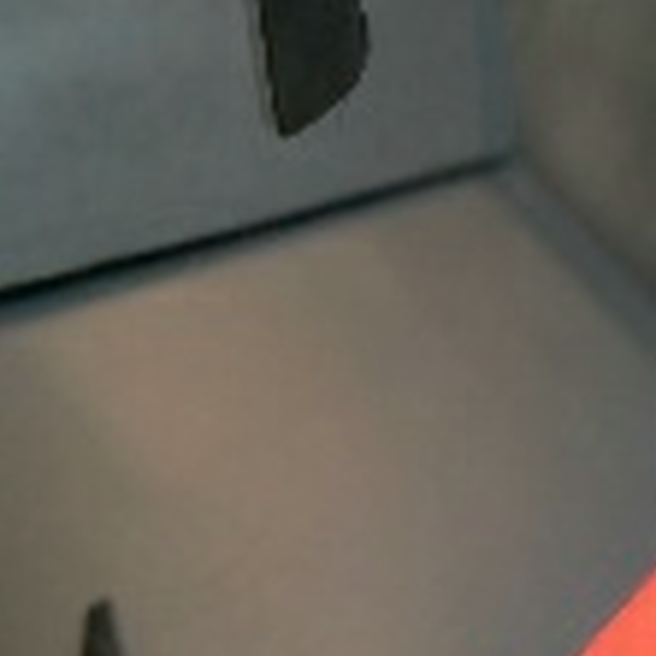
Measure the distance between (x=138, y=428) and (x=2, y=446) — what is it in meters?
0.051

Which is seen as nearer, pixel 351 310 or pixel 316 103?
pixel 316 103

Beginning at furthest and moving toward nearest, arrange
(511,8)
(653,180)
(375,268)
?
1. (511,8)
2. (653,180)
3. (375,268)

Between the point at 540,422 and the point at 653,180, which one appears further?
the point at 653,180

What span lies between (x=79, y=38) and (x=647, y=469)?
1.024 feet

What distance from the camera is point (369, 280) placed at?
1.617 ft

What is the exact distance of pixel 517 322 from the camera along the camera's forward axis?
51.0cm

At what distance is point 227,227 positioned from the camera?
470mm

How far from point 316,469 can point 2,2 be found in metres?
0.195

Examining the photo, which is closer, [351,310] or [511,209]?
[351,310]

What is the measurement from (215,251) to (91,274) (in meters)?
0.063

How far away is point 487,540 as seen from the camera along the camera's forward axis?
398 mm

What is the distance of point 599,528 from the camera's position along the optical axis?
422mm

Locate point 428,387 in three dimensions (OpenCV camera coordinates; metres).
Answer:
(0.050, 0.022, 0.453)

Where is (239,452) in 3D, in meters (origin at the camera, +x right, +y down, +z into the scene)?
(-0.036, 0.039, 0.390)

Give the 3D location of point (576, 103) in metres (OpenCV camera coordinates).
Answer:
(0.161, -0.109, 0.592)

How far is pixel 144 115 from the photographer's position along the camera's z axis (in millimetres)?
448

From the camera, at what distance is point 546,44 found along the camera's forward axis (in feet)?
1.986

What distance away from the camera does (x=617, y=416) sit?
483 mm

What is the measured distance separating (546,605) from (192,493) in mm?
153

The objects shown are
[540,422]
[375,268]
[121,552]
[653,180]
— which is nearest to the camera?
[121,552]

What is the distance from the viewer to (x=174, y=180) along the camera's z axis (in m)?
0.454

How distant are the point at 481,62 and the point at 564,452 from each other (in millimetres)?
240
